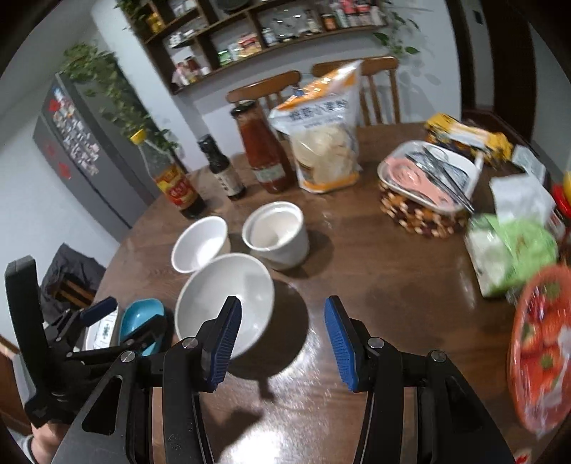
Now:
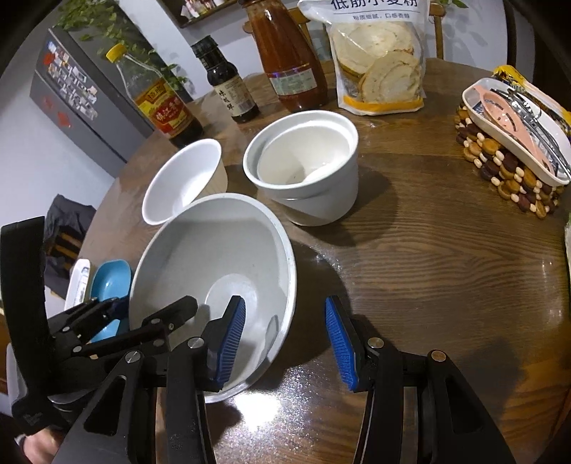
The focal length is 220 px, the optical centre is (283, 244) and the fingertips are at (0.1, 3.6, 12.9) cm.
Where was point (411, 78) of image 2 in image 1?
[345, 163]
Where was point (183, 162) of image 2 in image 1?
[198, 231]
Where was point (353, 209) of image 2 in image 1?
[307, 257]
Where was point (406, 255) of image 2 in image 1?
[340, 280]
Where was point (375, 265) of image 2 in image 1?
[322, 289]
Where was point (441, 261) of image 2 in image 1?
[366, 280]
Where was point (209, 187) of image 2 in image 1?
[222, 249]
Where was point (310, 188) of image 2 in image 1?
[281, 248]
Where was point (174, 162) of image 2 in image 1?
[192, 231]
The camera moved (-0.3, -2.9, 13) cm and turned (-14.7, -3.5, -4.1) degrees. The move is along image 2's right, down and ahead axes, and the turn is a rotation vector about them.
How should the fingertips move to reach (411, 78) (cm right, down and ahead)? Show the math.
Same point in image 1: (345, 163)
Lens distortion: too large to triangulate
Depth by eye: about 15.5 cm
Right of the camera: about 13.7 cm
Down from the camera: about -17.8 cm
From the fingertips = (right, down, depth) - fingertips = (13.7, -17.8, 15.5) - (0.1, 3.6, 12.9) = (13.6, -21.4, 2.6) cm
Between the fingers? no
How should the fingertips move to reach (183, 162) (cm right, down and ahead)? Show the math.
Same point in image 1: (198, 231)
Lens distortion: too large to triangulate
Depth by eye: about 24.8 cm
Right of the camera: about -12.8 cm
Down from the camera: about -10.4 cm
From the fingertips = (right, down, depth) - fingertips = (-12.8, -10.4, 24.8) - (0.1, 3.6, 12.9) = (-12.9, -14.0, 11.9) cm
Between the fingers? no
